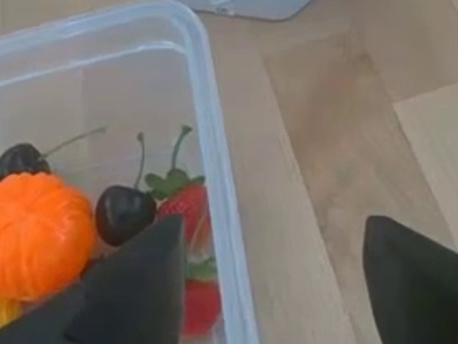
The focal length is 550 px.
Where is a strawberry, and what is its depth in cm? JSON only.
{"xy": [199, 289], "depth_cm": 20.0}
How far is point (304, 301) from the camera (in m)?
0.21
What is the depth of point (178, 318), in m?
0.10
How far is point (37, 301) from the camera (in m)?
0.20
